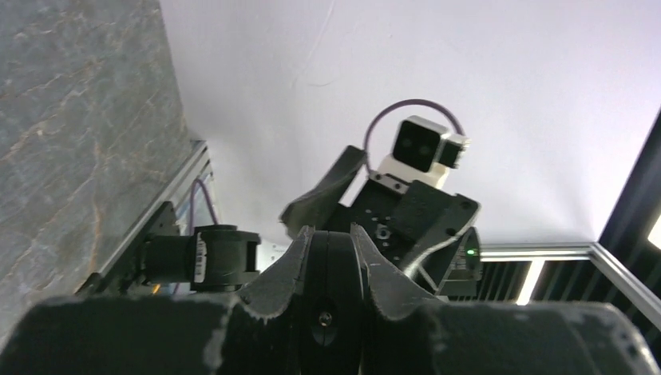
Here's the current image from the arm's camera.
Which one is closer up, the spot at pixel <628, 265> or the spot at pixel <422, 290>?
the spot at pixel <422, 290>
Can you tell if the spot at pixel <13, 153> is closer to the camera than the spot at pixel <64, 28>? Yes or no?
yes
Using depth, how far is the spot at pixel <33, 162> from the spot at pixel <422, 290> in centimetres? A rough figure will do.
about 35 cm
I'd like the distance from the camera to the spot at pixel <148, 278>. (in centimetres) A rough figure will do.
about 44 cm
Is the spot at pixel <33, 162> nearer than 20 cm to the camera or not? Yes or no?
no
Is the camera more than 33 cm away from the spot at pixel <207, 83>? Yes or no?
yes
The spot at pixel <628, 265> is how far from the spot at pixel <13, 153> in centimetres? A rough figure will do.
about 278 cm
